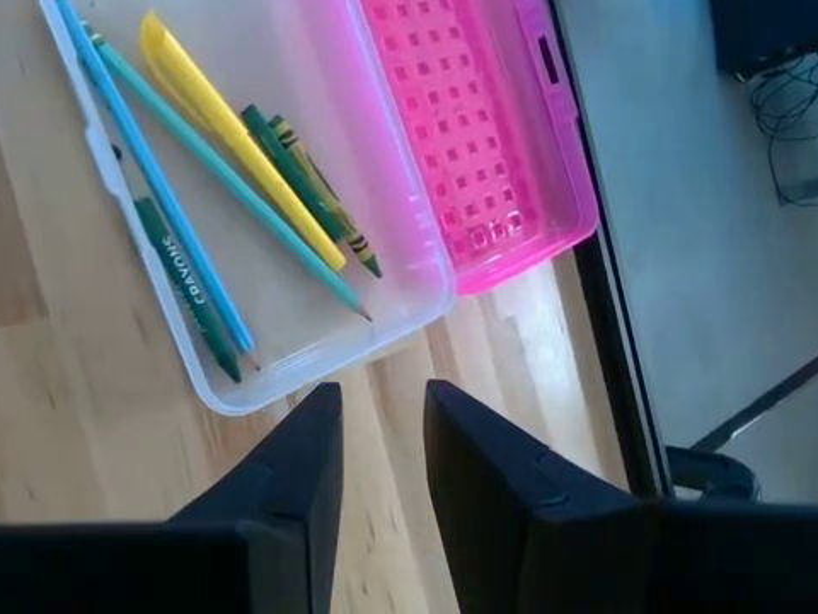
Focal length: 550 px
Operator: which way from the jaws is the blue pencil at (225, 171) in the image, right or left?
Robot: left
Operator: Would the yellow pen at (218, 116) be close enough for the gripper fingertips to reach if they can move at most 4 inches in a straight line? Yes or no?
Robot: No.
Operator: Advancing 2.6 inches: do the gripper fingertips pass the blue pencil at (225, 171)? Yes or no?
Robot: No.
